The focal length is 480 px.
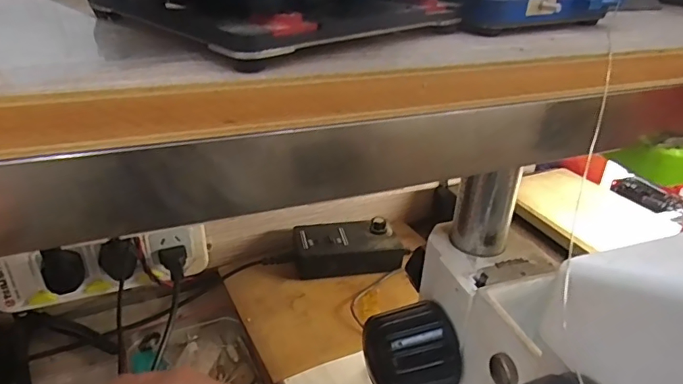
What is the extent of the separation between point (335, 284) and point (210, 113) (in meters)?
0.368

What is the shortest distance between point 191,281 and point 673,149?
433 mm

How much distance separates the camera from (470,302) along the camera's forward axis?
24.8cm

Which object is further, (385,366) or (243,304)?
(243,304)

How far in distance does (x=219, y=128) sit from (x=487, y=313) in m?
0.161

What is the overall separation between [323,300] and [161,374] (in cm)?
19.2

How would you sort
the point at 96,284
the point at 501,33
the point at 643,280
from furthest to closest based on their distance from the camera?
the point at 96,284
the point at 501,33
the point at 643,280

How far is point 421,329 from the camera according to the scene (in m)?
0.264

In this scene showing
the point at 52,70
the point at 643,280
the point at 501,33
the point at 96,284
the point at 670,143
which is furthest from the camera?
the point at 96,284

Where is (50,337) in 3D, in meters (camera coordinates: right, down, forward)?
(-0.265, 0.133, 0.440)

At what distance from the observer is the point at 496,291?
23.9 centimetres

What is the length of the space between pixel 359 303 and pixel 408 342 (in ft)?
0.663

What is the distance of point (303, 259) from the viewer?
1.618ft

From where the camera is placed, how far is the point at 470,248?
0.280 meters

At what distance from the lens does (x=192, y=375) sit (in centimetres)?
30.0

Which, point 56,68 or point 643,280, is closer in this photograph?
point 643,280

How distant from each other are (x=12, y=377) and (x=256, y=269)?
0.222 meters

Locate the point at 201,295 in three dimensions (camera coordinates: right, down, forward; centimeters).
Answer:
(-14.3, 10.6, 49.3)

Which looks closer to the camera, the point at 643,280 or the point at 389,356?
the point at 643,280

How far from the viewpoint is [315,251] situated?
493mm

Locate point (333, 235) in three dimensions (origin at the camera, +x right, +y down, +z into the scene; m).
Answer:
(-0.009, 0.046, 0.510)

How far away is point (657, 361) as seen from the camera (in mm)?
121

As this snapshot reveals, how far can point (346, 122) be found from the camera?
16.5 cm
